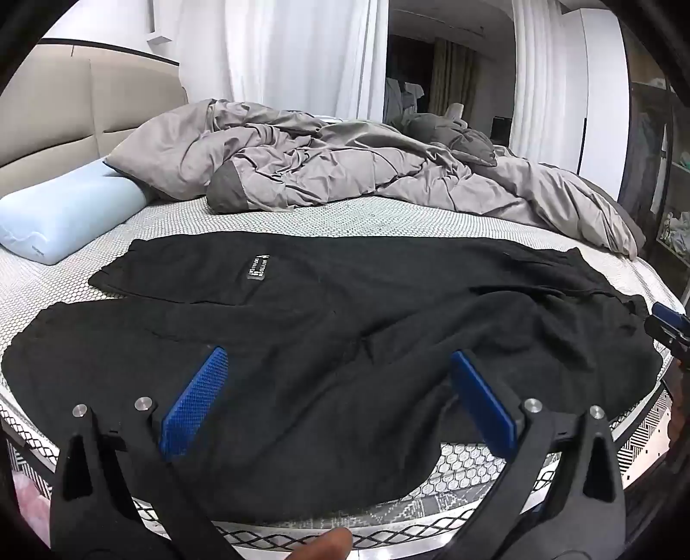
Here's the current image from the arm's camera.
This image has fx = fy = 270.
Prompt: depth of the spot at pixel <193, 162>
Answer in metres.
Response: 0.671 m

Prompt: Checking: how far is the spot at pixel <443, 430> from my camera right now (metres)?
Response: 0.209 m

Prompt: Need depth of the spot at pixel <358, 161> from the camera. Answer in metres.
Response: 0.754 m

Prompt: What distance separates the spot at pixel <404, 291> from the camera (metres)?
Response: 0.349 m

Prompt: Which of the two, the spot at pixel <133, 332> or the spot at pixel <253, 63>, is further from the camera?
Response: The spot at pixel <253, 63>

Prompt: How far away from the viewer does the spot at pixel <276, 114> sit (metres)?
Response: 0.829 m

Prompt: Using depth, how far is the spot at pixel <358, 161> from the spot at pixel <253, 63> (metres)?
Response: 1.737 m

